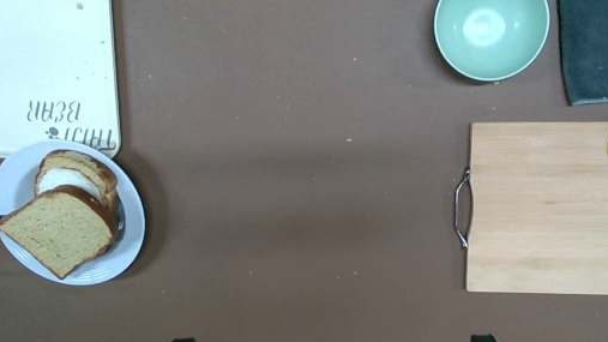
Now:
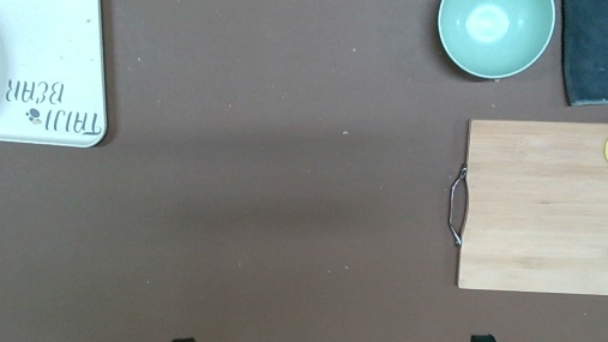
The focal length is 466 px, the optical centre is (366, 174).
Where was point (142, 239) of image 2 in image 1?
[156, 250]
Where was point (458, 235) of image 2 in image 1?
[464, 238]
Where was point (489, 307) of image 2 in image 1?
[499, 310]
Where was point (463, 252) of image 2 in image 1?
[470, 255]
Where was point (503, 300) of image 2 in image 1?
[512, 302]
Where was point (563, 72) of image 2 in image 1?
[562, 72]
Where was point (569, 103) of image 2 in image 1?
[569, 103]
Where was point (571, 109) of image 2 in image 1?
[572, 109]
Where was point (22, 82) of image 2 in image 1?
[41, 102]
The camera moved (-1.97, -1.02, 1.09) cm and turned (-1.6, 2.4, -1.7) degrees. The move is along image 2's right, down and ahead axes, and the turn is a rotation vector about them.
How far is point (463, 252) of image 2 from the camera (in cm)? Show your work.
Match in image 1: (470, 255)
Lens distortion: small
Without the rotation = (470, 255) rotated by (1.6, -2.4, 1.7) degrees = (447, 244)
Shift in x = 447 − 463 = -16 px
Pixels from centre = 447 − 366 = 81 px
Depth = (focal length × move right − pixels from centre × move ahead) ÷ shift = (466 × (-1.97) − 81 × 1.09) ÷ (-16) = (-918.02 − 88.29) ÷ (-16) = -1006.31 ÷ (-16) = 62.9 cm
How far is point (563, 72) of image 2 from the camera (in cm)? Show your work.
Match in image 1: (562, 72)
Lens distortion: small
Without the rotation = (562, 72) rotated by (1.6, -2.4, 1.7) degrees = (544, 66)
Shift in x = 544 − 563 = -19 px
Pixels from centre = 544 − 366 = 178 px
Depth = (focal length × move right − pixels from centre × move ahead) ÷ shift = (466 × (-1.97) − 178 × 1.09) ÷ (-19) = (-918.02 − 194.02) ÷ (-19) = -1112.04 ÷ (-19) = 58.5 cm
